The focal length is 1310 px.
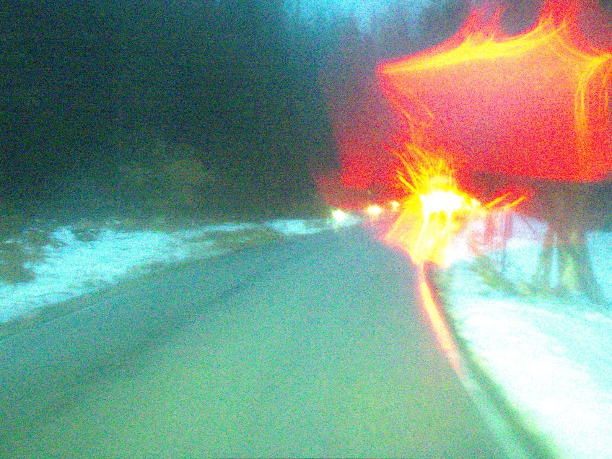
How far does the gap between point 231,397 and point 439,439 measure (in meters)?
2.35

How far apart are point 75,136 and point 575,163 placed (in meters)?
47.7

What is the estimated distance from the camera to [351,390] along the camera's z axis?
423 inches

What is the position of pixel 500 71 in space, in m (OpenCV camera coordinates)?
(3.73, -3.02, 25.21)

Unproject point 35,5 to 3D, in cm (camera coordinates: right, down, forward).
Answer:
(-1508, -1238, 7297)

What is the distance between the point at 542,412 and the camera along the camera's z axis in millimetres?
9770

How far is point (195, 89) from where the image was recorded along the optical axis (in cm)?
7732

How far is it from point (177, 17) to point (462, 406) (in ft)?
206

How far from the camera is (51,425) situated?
9067mm

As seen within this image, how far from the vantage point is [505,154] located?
84.9ft

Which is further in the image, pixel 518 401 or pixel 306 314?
pixel 306 314

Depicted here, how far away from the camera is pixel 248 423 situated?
30.0 ft

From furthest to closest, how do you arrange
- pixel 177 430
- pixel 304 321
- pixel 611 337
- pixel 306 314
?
pixel 306 314 > pixel 304 321 > pixel 611 337 > pixel 177 430

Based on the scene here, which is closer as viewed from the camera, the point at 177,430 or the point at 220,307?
the point at 177,430

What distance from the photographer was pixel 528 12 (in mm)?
23502

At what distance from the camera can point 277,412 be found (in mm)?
9615

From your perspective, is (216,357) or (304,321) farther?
(304,321)

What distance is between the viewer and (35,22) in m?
73.4

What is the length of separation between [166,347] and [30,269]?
14.5 metres

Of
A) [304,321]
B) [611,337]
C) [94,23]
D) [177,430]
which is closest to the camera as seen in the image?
[177,430]

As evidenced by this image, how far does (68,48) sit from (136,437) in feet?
218

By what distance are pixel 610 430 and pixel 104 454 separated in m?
3.38

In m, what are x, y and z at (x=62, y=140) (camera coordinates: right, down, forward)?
(-12.75, -4.63, 68.55)
